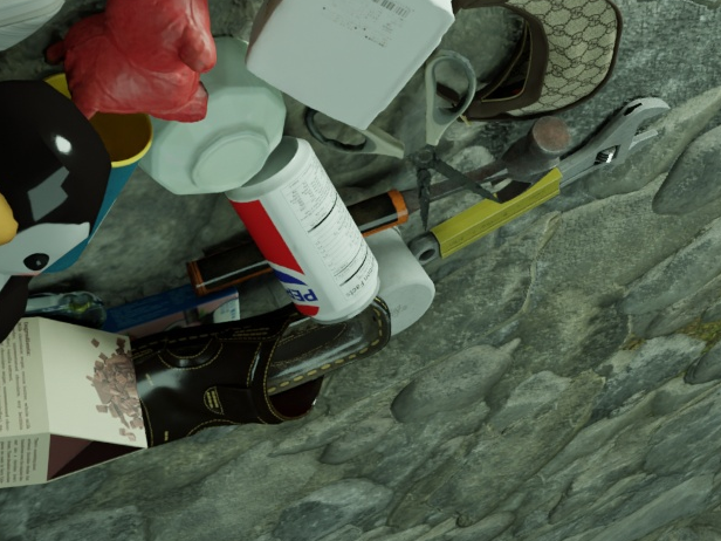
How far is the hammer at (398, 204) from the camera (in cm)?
88.3
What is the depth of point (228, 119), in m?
0.684
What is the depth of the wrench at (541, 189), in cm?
99.2
